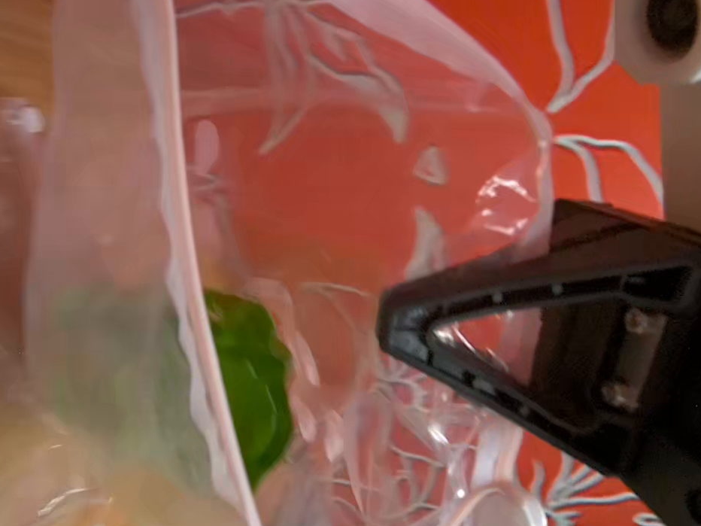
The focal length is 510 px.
The camera sees the point at <29, 511> at a depth of 10.0 in.
Looking through the camera, the point at <1, 466> is about 9.6 in away.
The range from the camera to the point at <384, 348> is 6.3 in.
Comparing the point at <637, 315> with the point at <526, 25>, the object at greater depth is the point at <526, 25>.
The direct distance between the point at <384, 348> and the point at <526, 25> works out to 19.5 in.
The camera is separated from the point at <572, 256> by 6.1 in.
